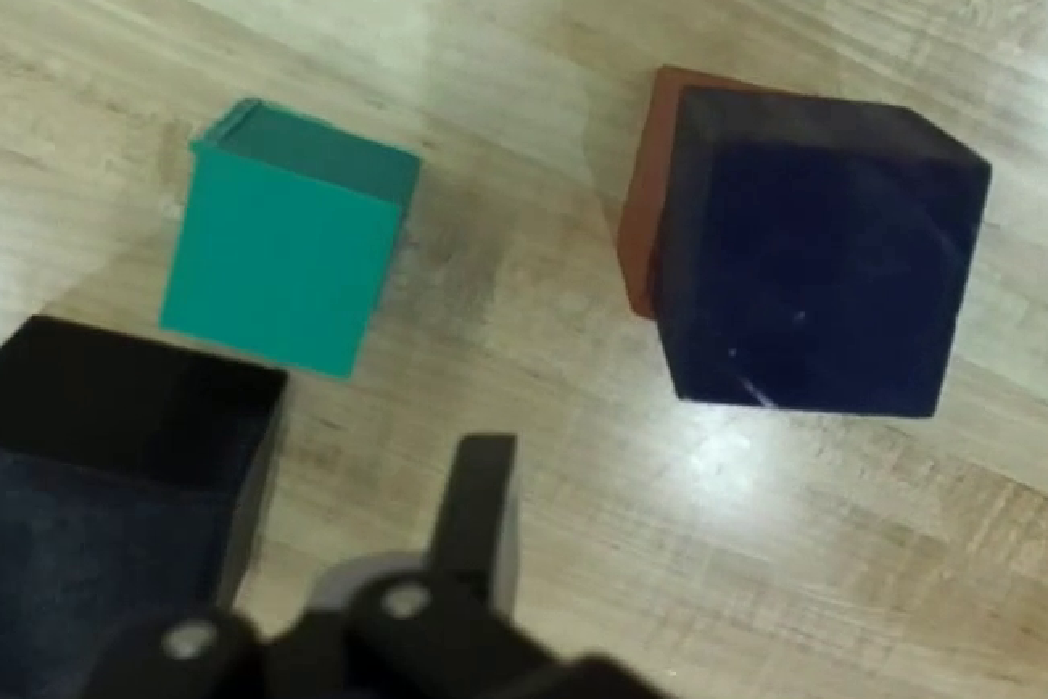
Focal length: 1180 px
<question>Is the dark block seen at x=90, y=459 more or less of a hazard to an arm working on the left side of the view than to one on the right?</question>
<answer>More</answer>
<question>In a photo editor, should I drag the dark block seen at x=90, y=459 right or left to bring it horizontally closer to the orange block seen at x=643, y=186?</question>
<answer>Right</answer>
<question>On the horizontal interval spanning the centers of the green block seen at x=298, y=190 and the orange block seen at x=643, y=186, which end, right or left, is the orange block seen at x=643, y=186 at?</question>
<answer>Right</answer>
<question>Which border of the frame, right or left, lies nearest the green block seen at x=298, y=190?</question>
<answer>Left</answer>
